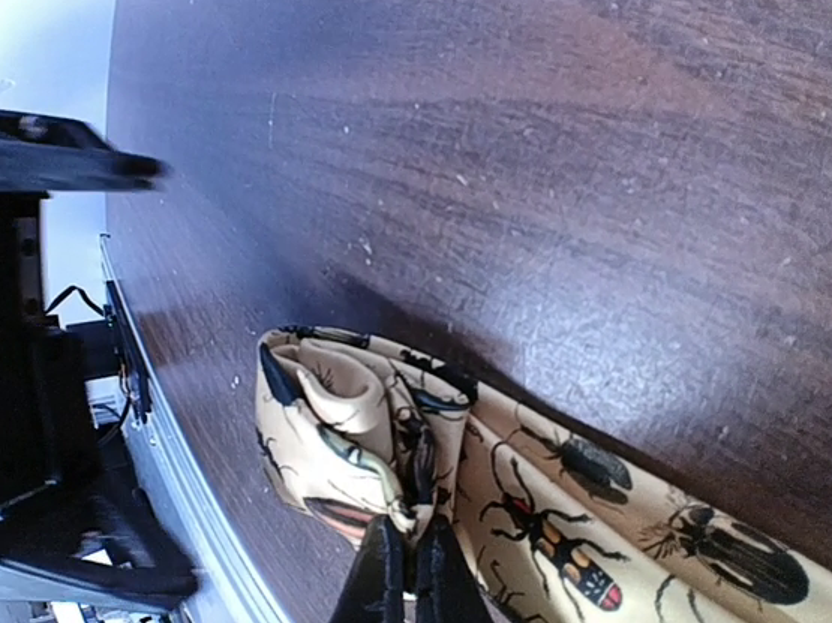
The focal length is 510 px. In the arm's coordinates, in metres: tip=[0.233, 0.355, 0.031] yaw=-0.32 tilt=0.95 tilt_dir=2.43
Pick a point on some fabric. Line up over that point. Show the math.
Fabric: at (573, 536)
Spot straight below the gripper: (476, 504)
Offset right in the image ≈ 0.030 m
Offset up in the image ≈ 0.010 m (as if seen from straight overhead; perspective puts the point's pixel below the landing spot)
Image right, in the arm's axes = (cos(yaw), sin(yaw)) = (cos(-0.32), sin(-0.32)) = (0.949, -0.315)
Image up, in the arm's axes = (-sin(yaw), cos(yaw)) = (0.315, 0.949)
Move = offset right * image right + offset up * image up = 0.030 * (0.949, -0.315) + 0.010 * (0.315, 0.949) = (0.032, 0.000) m
Goal = tip + move = (0.233, 0.355) + (0.032, 0.000) = (0.265, 0.355) m
Length of the move = sqrt(0.032^2 + 0.000^2) = 0.032 m
Lined up already (within 0.02 m)? 0.032 >= 0.02, so no
